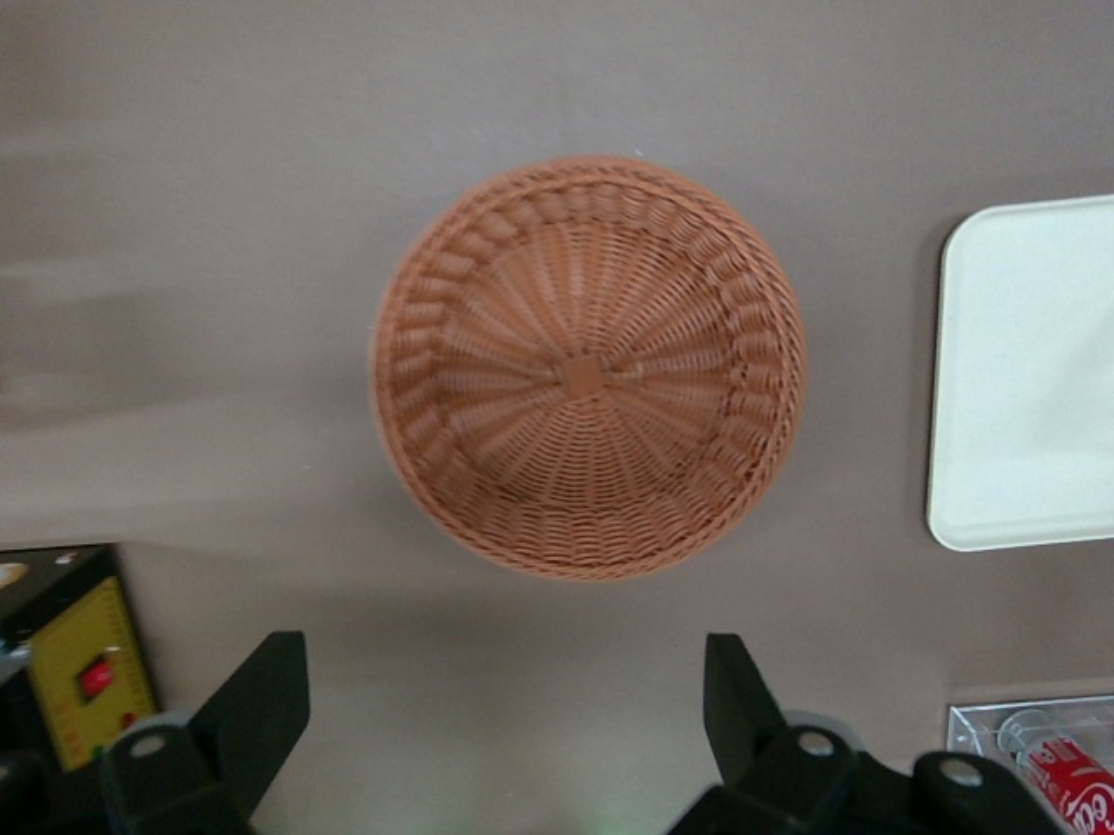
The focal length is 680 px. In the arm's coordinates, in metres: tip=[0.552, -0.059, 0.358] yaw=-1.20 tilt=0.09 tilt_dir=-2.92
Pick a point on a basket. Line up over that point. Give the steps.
Basket: pixel (589, 340)
Where the gripper would land: (548, 377)
Gap right in the picture: about 0.030 m
Gap up in the picture: about 0.028 m
Picture right, in the arm's axes = (cos(yaw), sin(yaw)) = (cos(-1.20), sin(-1.20)) = (0.362, -0.932)
Picture up, in the arm's axes = (-sin(yaw), cos(yaw)) = (0.932, 0.362)
Move = gap right * picture right + gap up * picture up = 0.030 * (0.362, -0.932) + 0.028 * (0.932, 0.362) = (0.037, -0.018) m
New position = tip + move = (0.552, -0.059) + (0.037, -0.018) = (0.589, -0.077) m
Length of the move = sqrt(0.037^2 + (-0.018)^2) = 0.041 m
Already lined up (within 0.02 m)? 0.041 >= 0.02, so no
